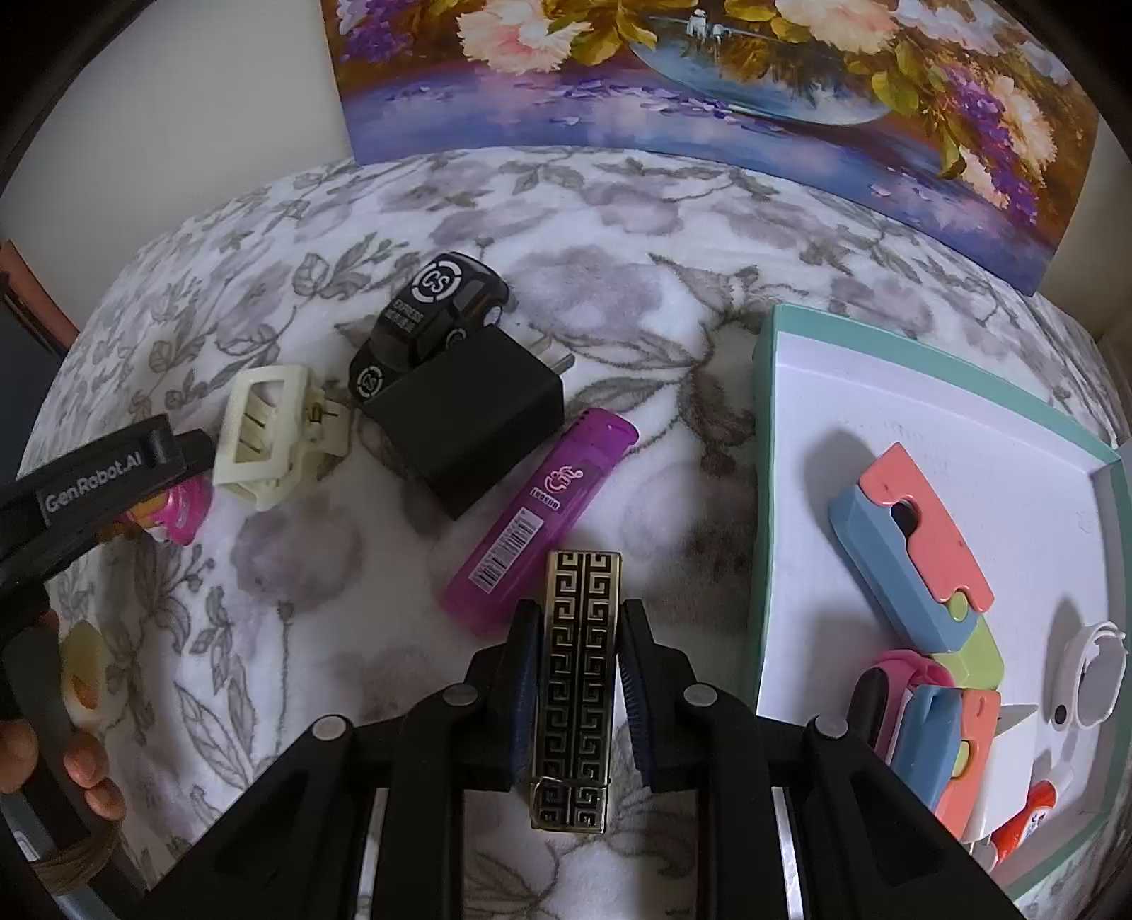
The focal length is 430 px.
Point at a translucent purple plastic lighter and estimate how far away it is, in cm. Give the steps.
Position in the image: (543, 509)
Edge pixels: (463, 625), (622, 417)
Apparent size = √((622 − 463)² + (625 − 417)²) = 262 px
Actual size ≈ 8.0 cm
Depth = focal length × actual size / apparent size = 430 × 8.0 / 262 = 13.1 cm
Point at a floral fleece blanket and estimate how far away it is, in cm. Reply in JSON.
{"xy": [298, 567], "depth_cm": 13.6}
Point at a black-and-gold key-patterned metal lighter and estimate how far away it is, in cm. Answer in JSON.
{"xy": [577, 679], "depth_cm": 10.5}
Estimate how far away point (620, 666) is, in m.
0.108
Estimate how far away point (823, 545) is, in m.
0.127
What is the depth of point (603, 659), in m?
0.106
